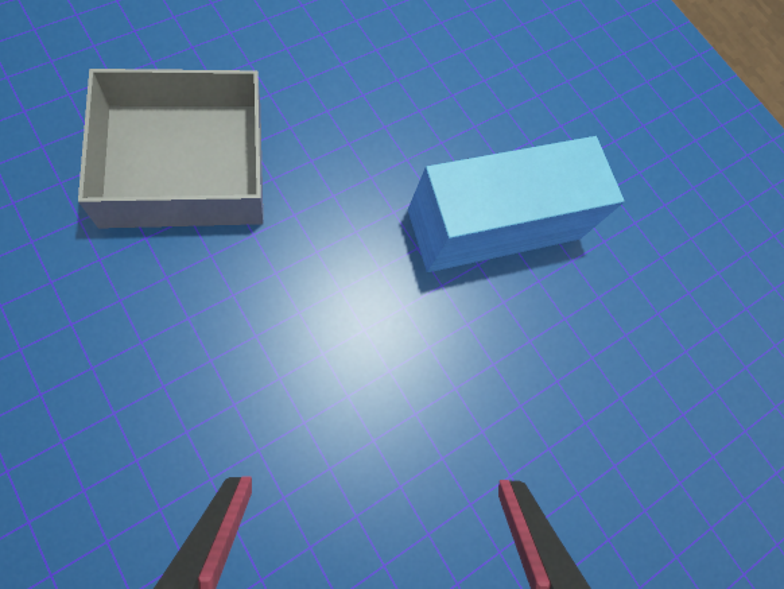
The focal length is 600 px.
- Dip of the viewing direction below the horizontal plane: 71°
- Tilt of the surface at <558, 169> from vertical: 90°
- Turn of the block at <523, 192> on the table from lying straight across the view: 16°
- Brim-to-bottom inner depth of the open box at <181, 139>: 1 in
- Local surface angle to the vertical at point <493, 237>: 0°
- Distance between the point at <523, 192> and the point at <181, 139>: 7 in
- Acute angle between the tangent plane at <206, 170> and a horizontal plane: 0°
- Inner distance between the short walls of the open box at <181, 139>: 3 in
